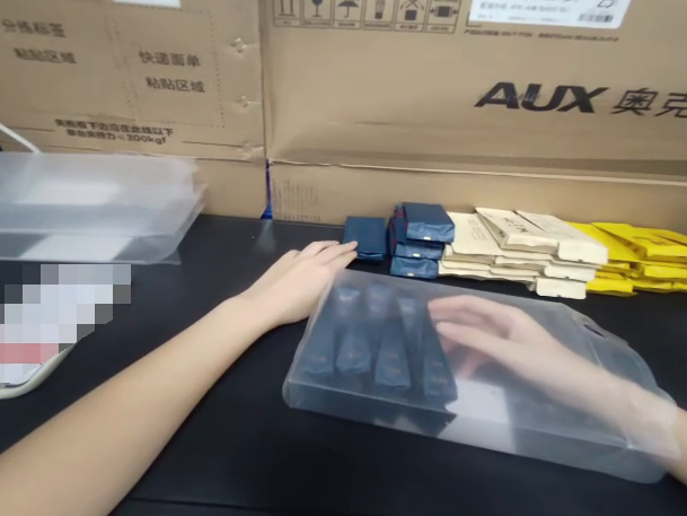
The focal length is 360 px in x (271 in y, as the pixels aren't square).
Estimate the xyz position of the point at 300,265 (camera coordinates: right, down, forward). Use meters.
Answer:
(-0.043, 0.007, 0.368)

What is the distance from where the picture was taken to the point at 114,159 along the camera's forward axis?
0.417 metres

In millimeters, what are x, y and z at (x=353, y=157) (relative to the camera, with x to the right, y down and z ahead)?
(13, -171, 434)

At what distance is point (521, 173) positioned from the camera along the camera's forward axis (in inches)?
17.30

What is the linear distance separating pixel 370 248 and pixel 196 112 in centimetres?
30.0

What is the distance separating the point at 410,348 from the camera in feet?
0.934

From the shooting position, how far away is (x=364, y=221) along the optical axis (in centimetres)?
48.6

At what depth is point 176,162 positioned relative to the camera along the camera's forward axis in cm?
42.5

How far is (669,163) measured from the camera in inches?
16.48

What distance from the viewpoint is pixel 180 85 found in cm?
36.5

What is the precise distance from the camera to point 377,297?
1.090 feet

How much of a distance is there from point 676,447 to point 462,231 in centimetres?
28.7

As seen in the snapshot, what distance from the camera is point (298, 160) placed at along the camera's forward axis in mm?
444

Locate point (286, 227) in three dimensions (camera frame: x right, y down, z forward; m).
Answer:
(-0.087, -0.066, 0.546)
